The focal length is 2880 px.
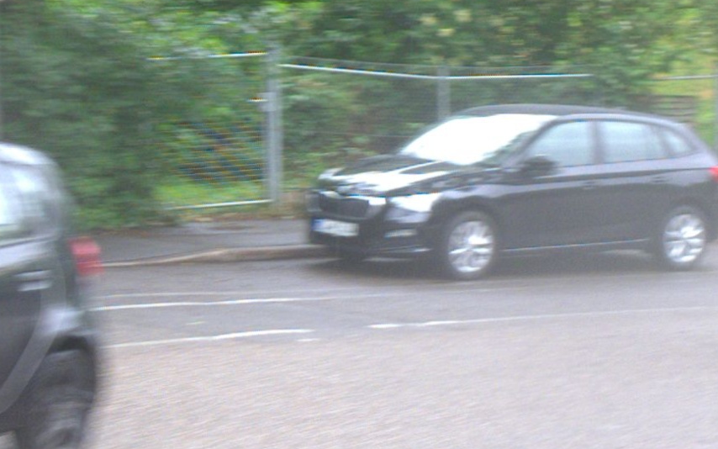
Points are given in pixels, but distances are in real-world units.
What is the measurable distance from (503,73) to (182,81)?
4562 mm

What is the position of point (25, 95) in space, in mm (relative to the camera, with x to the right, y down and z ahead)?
(-3087, -1186, 26594)

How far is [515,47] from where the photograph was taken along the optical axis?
3225cm

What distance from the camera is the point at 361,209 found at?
2527 cm

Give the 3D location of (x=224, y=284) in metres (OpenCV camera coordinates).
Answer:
(-1.06, 0.47, 22.83)

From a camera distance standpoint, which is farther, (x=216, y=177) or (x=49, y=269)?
(x=216, y=177)

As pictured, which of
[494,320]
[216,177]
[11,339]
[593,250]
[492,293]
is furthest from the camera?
[216,177]

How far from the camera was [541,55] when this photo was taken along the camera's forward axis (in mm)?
32286

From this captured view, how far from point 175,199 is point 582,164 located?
3.90 meters

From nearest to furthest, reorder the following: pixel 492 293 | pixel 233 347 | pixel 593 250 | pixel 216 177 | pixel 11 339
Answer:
pixel 11 339
pixel 233 347
pixel 492 293
pixel 593 250
pixel 216 177

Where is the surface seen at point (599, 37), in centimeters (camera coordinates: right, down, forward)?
(266, -205, 3215)

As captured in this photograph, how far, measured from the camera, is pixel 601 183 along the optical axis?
26.0 metres

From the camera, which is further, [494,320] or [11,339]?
[494,320]

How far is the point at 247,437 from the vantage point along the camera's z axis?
48.2 ft

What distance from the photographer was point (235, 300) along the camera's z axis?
72.3ft

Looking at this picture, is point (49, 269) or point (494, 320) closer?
point (49, 269)

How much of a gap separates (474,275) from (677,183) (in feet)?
7.74

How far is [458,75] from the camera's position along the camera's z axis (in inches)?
1257

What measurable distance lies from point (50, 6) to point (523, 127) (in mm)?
4562

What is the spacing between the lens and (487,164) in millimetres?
25422

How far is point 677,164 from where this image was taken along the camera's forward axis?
26320mm

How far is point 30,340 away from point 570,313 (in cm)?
1020

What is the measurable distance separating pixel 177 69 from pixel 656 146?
4513 mm
